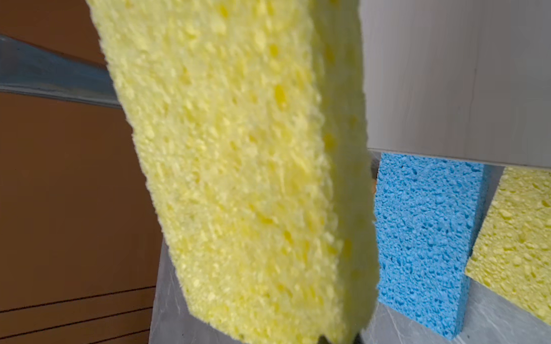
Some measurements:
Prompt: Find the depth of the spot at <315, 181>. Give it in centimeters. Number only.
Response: 6.8

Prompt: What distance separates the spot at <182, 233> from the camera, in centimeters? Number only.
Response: 11.9

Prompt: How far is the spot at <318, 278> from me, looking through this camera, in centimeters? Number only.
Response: 7.8

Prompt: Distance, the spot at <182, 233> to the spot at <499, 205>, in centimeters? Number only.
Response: 16.7

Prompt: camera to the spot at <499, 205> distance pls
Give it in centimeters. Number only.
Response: 17.3

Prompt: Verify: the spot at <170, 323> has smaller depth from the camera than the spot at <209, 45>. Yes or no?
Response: No.

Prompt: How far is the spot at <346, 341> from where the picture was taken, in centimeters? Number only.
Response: 8.1

